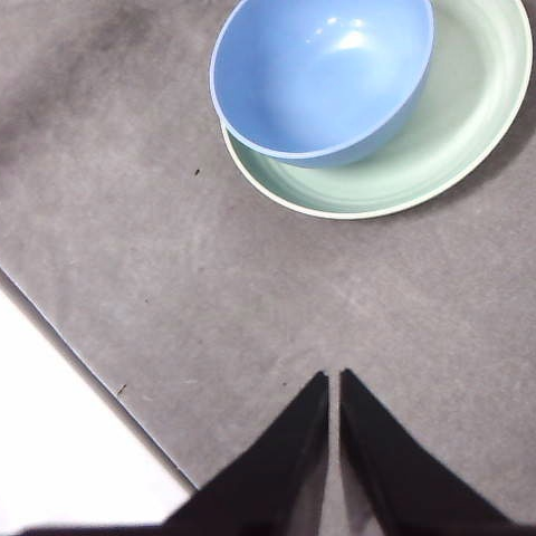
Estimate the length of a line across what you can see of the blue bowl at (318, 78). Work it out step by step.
Actual size ≈ 12.9 cm
Edges: (210, 83), (422, 83)
Size in the image = 422 - 210 = 212 px
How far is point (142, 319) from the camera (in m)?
0.35
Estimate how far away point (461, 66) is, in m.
0.33
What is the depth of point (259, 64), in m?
0.34
